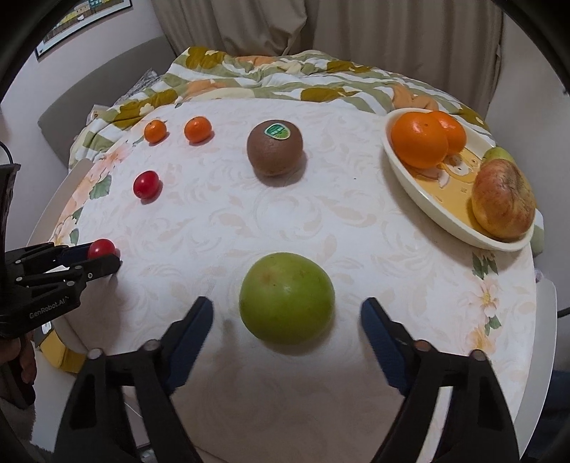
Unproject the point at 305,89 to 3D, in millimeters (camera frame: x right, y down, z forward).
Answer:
(68, -528, 613)

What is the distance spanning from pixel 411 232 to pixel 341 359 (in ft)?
0.37

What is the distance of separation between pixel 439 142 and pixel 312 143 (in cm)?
13.3

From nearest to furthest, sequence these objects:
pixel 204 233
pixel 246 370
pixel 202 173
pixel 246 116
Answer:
pixel 246 370, pixel 204 233, pixel 202 173, pixel 246 116

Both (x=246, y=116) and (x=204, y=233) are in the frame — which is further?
(x=246, y=116)

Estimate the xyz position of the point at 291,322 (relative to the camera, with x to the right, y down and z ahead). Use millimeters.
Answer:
(3, 36, 96)

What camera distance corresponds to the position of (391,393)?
0.10 m

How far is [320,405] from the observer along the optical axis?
10.5 centimetres

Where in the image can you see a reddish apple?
(504, 199)

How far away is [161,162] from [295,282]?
249mm

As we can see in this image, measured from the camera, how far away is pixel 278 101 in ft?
0.92

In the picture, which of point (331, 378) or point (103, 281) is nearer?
point (331, 378)

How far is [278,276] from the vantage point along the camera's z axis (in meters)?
0.10

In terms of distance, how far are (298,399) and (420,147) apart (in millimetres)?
215

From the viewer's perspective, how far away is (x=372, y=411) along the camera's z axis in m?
0.10

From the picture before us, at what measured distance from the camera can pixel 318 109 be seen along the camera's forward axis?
0.846 ft

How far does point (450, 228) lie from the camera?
0.13m

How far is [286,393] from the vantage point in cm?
11.1
